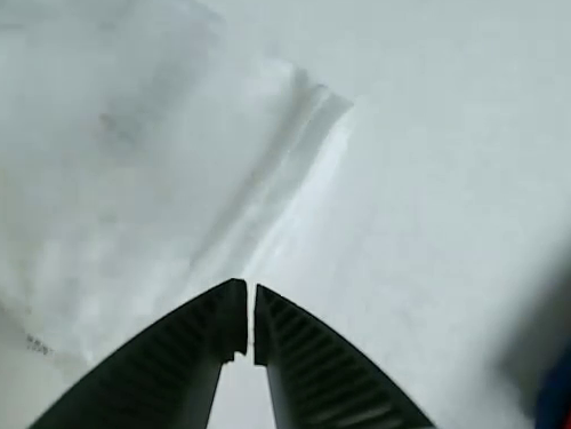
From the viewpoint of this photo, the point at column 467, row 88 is 260 mm away.
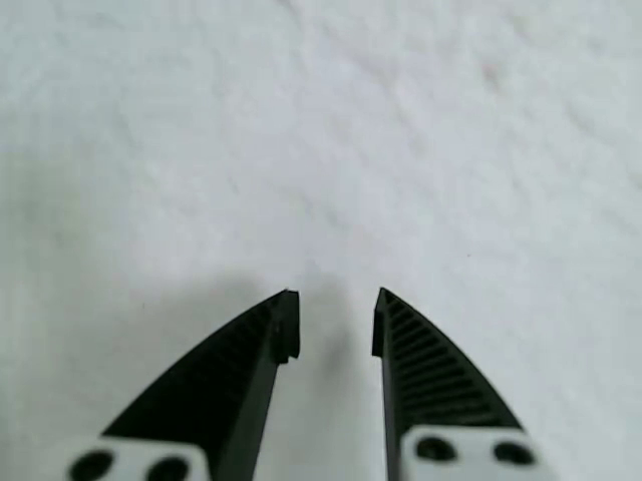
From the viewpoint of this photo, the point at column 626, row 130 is 195 mm away.
